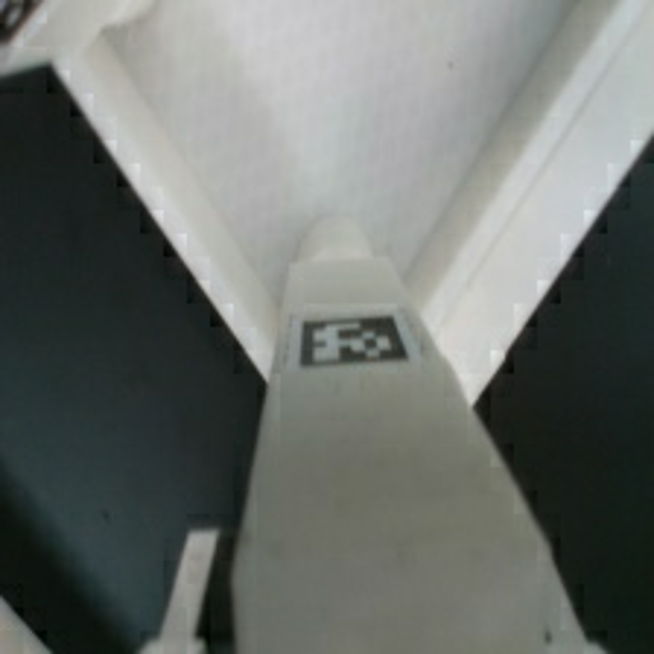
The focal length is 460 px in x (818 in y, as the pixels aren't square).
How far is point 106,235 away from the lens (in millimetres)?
176

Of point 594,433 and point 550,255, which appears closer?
point 550,255

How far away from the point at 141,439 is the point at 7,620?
7.8 cm

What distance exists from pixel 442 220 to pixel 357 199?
1.29 inches

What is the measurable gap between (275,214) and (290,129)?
0.019 metres

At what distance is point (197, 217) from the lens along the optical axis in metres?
0.155

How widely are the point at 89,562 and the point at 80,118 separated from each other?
0.360ft

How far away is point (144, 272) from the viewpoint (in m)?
0.179

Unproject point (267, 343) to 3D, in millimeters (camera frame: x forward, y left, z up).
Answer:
(157, 22, -4)

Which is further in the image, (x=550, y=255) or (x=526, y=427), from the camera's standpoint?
(x=526, y=427)

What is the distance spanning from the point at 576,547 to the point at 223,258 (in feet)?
0.578

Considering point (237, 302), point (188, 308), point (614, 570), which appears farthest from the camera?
point (614, 570)

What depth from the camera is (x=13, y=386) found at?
0.614 feet

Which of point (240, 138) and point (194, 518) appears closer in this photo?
point (240, 138)

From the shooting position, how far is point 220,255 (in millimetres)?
157

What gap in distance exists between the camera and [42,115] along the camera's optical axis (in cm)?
16.6

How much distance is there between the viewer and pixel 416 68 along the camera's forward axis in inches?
6.54

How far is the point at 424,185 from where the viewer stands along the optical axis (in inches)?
6.88

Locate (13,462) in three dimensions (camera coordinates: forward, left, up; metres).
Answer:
(0.194, 0.134, -0.033)

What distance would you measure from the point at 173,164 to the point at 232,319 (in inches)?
1.47

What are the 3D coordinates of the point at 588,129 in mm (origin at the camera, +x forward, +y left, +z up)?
(148, -82, 35)

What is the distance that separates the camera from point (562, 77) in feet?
0.491

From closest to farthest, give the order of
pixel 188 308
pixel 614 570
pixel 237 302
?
pixel 237 302
pixel 188 308
pixel 614 570
